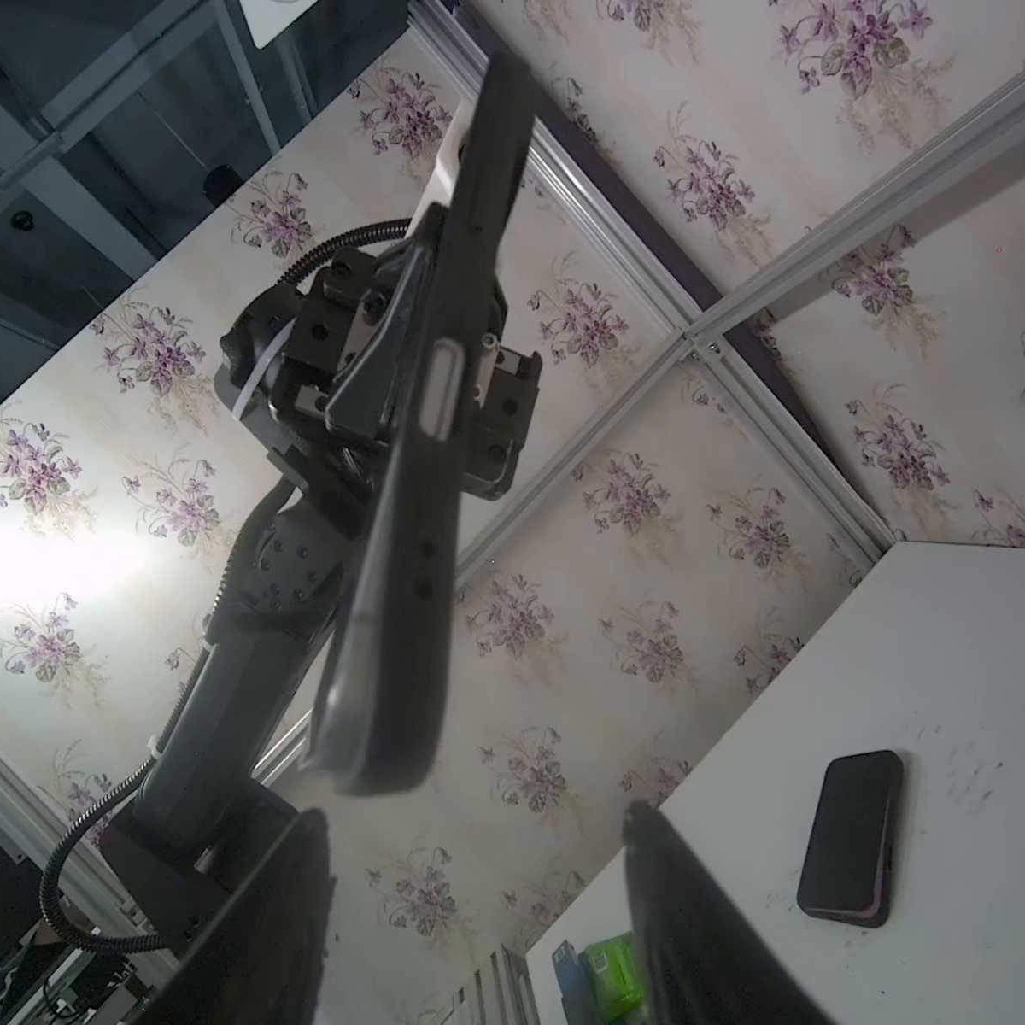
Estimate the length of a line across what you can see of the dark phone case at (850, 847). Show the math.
Real size: about 15.0 cm
Endpoints: (841, 922), (862, 753)
Size in pixels = sqrt((862 - 841)^2 + (922 - 753)^2) = 170 px
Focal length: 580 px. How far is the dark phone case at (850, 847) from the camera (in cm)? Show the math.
Distance from the camera = focal length * real size / size in pixels = 580 * 15.0 / 170 = 51.2 cm
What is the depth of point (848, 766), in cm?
55.8
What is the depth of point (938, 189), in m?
0.418
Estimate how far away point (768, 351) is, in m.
0.807
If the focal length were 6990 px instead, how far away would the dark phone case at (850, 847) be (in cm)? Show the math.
Distance from the camera = focal length * real size / size in pixels = 6990 * 15.0 / 170 = 616.8 cm
